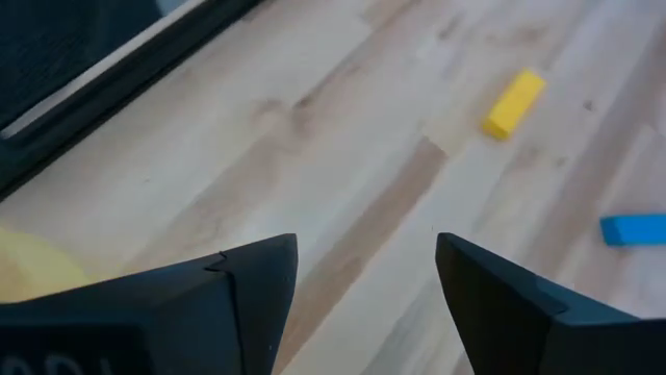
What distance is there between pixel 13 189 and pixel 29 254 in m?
0.050

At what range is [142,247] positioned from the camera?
9.43 inches

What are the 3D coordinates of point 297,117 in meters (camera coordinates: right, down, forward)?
(-0.033, -0.063, 0.286)

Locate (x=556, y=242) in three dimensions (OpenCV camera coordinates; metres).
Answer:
(0.189, 0.044, 0.287)

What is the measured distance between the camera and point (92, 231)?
9.36 inches

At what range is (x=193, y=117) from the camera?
27.2 centimetres

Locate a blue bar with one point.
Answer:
(632, 228)

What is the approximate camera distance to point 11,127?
9.28 inches

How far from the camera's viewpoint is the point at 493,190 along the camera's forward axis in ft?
0.959

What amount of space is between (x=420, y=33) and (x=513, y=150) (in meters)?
0.143

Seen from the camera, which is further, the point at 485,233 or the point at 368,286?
the point at 485,233

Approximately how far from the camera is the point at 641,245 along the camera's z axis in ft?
0.976

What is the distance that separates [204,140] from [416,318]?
0.215 metres

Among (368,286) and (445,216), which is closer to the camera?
(368,286)

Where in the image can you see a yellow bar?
(513, 103)

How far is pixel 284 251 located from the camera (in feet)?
0.303

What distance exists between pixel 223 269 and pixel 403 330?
0.693ft

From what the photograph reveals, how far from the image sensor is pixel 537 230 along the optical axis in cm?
28.7

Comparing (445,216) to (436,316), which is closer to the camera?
(436,316)
